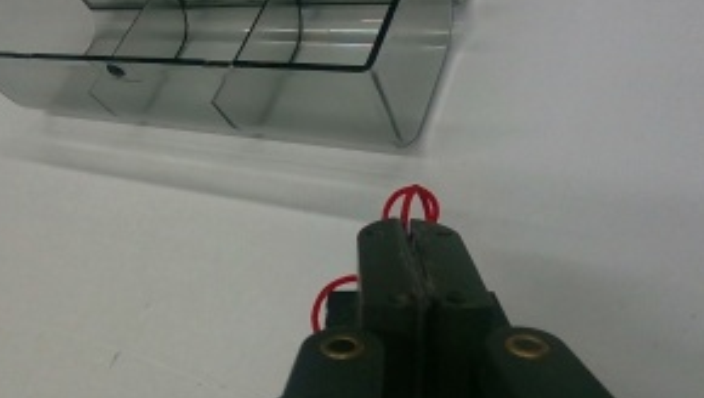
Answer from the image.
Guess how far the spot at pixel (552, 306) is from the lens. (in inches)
Looks like 5.2 in.
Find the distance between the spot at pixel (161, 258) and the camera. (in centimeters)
It's 18.1 cm away.
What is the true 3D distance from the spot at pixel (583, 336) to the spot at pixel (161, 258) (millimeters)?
Straight line: 135 mm.
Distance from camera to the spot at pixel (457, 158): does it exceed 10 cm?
Yes.
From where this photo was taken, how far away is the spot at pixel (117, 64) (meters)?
About 0.168 m from the camera.
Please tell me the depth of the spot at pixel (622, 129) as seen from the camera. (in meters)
It's about 0.150 m away.
